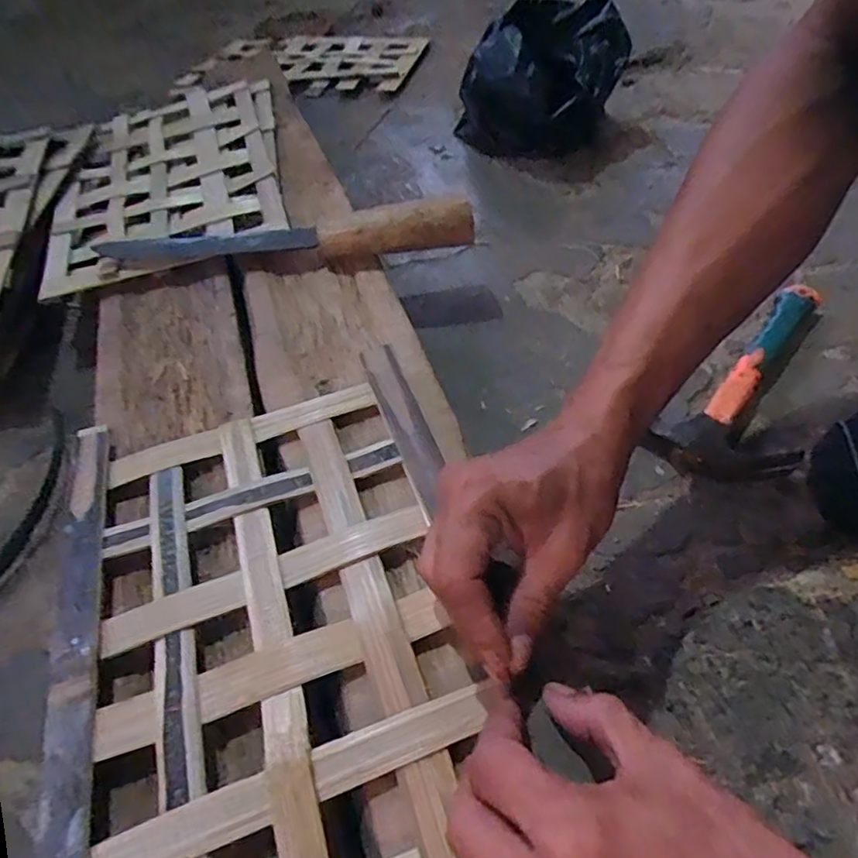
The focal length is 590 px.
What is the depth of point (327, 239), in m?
0.484
